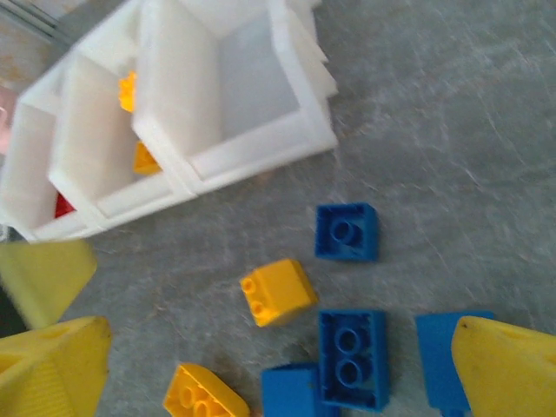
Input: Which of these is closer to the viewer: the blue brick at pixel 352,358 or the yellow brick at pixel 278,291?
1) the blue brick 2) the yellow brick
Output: 1
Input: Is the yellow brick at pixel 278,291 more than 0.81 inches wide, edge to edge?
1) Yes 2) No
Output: 1
